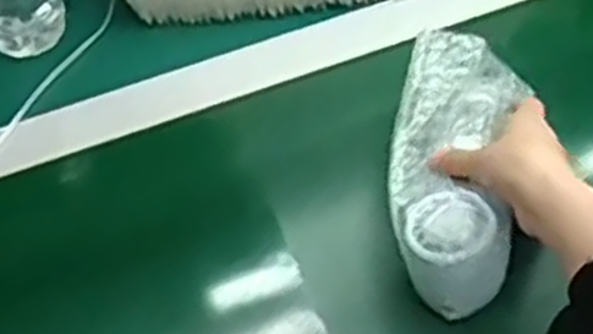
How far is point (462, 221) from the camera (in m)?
0.58
